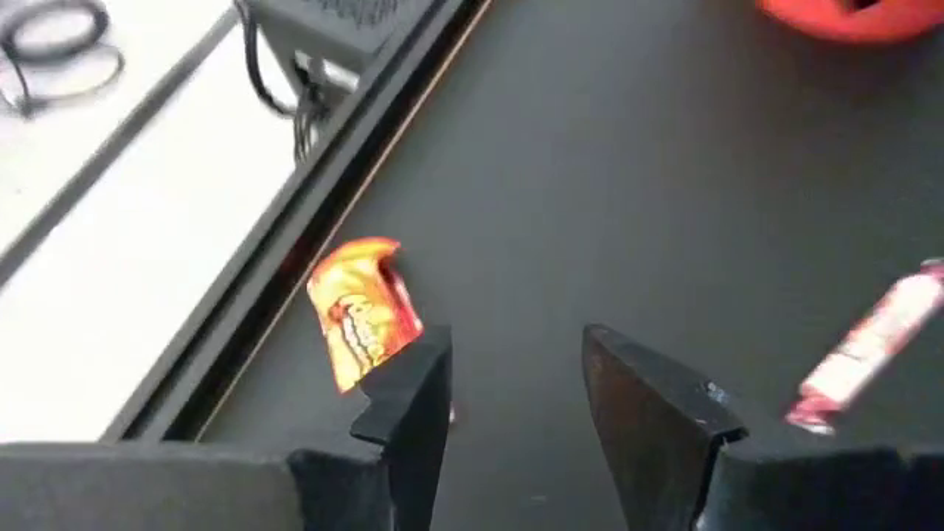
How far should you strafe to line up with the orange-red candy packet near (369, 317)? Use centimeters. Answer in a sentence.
The lateral shift required before the jaws line up with the orange-red candy packet near (369, 317) is 4.7 cm to the left.
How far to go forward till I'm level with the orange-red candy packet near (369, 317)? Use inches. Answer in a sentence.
Only counting the approach direction, the orange-red candy packet near (369, 317) is forward of the fingertip plane by 2.1 in.
